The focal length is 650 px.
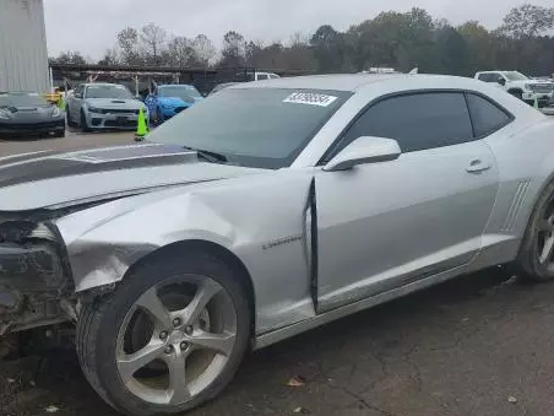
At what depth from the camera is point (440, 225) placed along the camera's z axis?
12.8ft

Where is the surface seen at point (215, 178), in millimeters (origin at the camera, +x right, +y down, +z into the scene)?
(-297, -140, 3124)

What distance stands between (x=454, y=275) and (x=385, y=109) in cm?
115

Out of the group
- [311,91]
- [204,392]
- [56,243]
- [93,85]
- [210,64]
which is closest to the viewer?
[56,243]

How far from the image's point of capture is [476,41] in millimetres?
74320

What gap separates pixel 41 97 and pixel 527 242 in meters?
16.7

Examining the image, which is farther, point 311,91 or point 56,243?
point 311,91

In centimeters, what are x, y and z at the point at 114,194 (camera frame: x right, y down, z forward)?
(-70, -6, 280)

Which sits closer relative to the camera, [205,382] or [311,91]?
[205,382]

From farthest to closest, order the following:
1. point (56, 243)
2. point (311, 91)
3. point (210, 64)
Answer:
1. point (210, 64)
2. point (311, 91)
3. point (56, 243)

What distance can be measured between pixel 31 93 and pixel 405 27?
199ft

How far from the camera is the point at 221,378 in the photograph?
3097 mm

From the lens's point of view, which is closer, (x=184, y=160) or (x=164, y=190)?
(x=164, y=190)

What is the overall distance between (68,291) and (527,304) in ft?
10.5

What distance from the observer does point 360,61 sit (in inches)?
2288

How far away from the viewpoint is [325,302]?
3377mm

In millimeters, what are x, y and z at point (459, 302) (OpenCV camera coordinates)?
(1269, 659, 4553)

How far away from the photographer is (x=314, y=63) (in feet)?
207

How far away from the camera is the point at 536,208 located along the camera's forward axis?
4.58m

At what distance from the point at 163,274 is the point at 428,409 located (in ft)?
4.66

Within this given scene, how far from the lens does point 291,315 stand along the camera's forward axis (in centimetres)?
326

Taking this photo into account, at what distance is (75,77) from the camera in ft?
149

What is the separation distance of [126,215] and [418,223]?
1787mm
